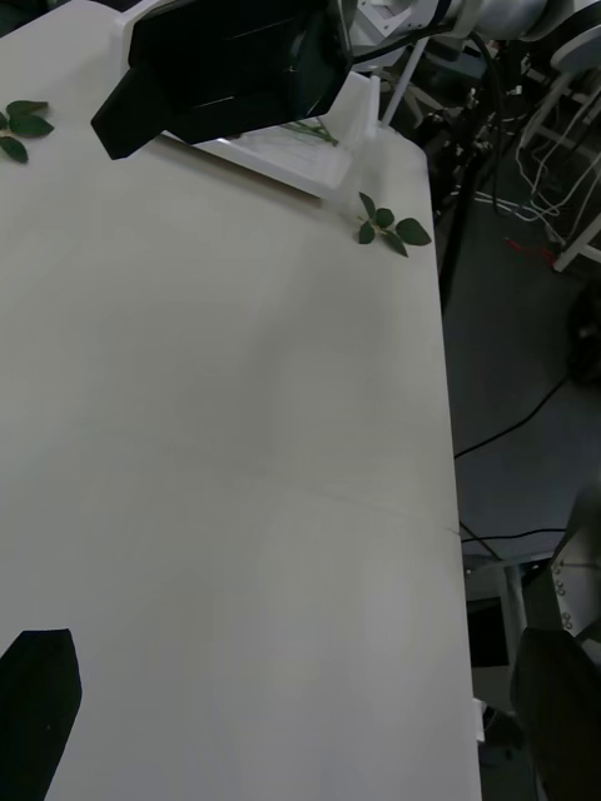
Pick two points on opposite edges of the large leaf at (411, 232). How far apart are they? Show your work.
Actual size ≈ 5.4 cm
Edges: (400, 221), (423, 244)
Apparent size = √((423 − 400)² + (244 − 221)²) = 33 px
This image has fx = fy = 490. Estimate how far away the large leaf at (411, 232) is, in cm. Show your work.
Distance from the camera = focal length × actual size ÷ apparent size = 490 × 5.4 ÷ 33 = 80.2 cm
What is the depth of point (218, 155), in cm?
73.7
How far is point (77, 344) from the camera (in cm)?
45.5
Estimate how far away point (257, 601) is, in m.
0.372
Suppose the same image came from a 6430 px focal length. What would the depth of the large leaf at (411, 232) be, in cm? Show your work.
Distance from the camera = focal length × actual size ÷ apparent size = 6430 × 5.4 ÷ 33 = 1052.2 cm
